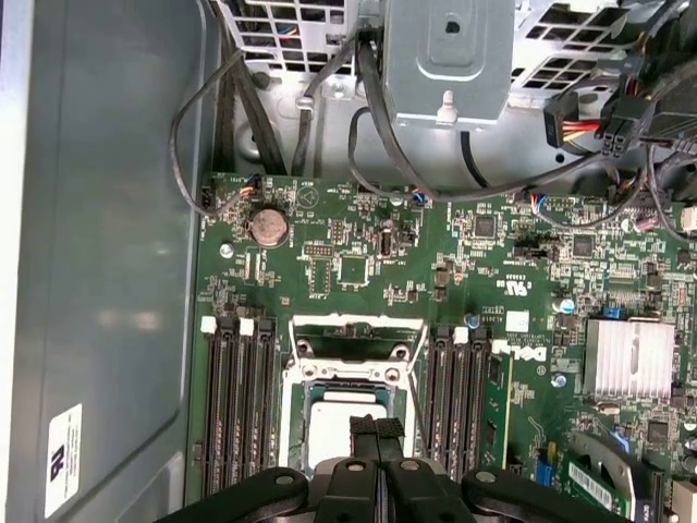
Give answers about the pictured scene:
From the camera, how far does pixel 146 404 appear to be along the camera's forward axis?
0.639ft

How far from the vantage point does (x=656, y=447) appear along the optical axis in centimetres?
25.0

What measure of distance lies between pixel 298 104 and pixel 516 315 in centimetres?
17.8

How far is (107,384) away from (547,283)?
22.6 centimetres

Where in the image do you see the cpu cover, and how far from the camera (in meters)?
(344, 371), 0.238 meters

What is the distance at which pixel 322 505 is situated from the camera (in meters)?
0.088

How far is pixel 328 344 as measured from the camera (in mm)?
246

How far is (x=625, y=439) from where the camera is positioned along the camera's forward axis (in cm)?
24.8

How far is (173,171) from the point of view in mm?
210

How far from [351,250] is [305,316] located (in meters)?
0.046

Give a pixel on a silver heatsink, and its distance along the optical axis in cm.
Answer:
[634, 357], 23.9 cm

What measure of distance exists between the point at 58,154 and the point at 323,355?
0.163 metres

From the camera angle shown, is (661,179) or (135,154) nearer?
(135,154)

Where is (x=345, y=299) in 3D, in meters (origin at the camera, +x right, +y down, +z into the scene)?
(-0.002, 0.018, 0.246)

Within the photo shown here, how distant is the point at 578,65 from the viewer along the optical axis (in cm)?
22.4

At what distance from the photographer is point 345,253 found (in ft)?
0.807

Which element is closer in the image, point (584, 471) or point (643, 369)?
point (584, 471)

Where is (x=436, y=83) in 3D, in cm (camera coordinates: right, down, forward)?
(3.4, -7.0, 16.4)

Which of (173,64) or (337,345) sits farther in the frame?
(337,345)

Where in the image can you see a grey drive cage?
(449,49)
